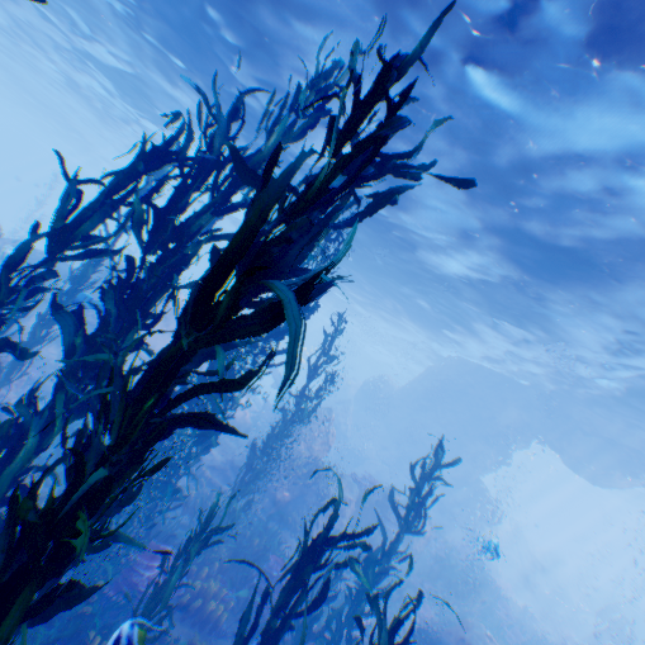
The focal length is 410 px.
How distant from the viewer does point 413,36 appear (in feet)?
25.8

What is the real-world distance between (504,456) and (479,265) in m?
20.1

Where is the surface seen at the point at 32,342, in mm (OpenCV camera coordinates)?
(-6111, 394, 8976)

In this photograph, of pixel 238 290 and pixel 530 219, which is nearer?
pixel 238 290

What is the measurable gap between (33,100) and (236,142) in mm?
36298

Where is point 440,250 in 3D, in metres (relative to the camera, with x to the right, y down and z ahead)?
(4.95, -3.04, 16.50)

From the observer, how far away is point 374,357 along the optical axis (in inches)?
3102

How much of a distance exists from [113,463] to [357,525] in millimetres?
16161

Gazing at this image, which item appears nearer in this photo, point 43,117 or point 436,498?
point 436,498

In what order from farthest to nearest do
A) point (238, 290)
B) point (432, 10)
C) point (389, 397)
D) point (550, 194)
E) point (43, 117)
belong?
point (43, 117), point (389, 397), point (550, 194), point (432, 10), point (238, 290)

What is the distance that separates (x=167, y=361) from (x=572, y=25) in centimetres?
782

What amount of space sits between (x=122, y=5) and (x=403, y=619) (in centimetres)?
1851

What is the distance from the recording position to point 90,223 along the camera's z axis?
13.5 ft

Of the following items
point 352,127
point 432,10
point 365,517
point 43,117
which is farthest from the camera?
point 43,117

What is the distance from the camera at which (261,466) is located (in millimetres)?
10230

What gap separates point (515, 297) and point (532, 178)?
7793mm

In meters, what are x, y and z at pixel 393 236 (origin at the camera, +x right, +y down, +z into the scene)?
(3.27, -3.96, 18.11)

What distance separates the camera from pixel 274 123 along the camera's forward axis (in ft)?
14.8

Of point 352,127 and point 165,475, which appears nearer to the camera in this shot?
point 352,127

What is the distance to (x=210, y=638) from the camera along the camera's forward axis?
347 inches

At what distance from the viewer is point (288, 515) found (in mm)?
14960

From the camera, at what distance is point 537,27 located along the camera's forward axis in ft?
20.6

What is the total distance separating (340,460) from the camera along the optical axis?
30358 millimetres
